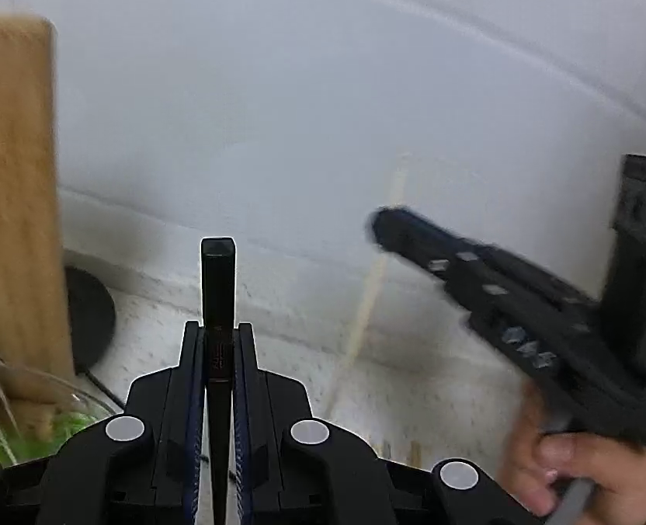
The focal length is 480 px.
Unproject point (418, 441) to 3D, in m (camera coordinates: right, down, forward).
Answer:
(0.129, 0.225, 0.575)

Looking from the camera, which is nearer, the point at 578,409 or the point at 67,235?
the point at 578,409

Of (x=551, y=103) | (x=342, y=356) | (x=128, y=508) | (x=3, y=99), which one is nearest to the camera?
(x=128, y=508)

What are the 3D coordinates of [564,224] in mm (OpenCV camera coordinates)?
(275, -37, 490)

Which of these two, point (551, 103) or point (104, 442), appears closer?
point (104, 442)

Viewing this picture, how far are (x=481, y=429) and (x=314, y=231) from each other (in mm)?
368

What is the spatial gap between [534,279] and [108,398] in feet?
1.434

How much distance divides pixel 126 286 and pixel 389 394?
0.367 metres

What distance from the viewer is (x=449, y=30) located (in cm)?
36.2

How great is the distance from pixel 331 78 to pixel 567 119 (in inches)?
9.23

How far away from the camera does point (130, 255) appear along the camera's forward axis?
55.5cm

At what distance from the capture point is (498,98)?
400mm

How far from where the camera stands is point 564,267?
53.2 centimetres

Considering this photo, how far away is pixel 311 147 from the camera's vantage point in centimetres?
44.6

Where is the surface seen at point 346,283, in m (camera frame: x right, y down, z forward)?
(0.028, 0.025, 0.566)

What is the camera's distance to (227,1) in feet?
1.148

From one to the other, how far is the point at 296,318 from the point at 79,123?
0.341m

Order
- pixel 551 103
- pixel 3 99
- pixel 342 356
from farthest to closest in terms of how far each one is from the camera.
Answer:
pixel 342 356 → pixel 551 103 → pixel 3 99

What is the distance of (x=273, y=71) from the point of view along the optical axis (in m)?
0.394

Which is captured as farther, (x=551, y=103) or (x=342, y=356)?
(x=342, y=356)

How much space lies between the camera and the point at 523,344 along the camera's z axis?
162mm

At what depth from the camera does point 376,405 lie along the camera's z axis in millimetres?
593

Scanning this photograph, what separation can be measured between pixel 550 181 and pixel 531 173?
25mm
